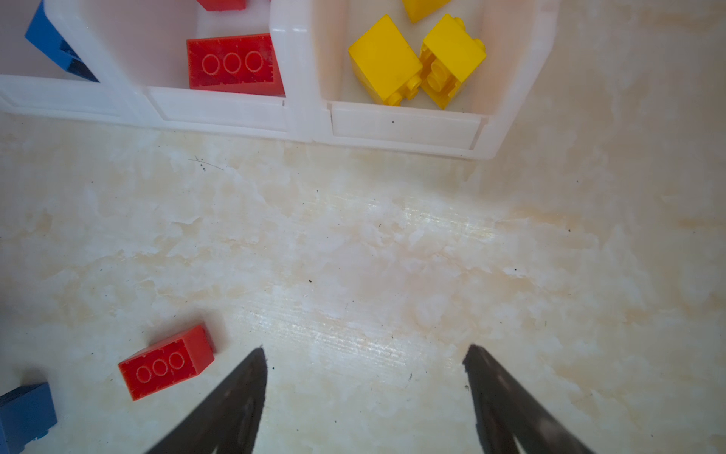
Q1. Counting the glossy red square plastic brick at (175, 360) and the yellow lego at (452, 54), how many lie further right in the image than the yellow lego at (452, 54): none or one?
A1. None

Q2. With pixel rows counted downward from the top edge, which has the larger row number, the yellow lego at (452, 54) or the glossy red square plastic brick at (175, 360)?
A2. The glossy red square plastic brick

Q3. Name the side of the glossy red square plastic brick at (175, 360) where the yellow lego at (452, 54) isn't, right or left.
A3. Left

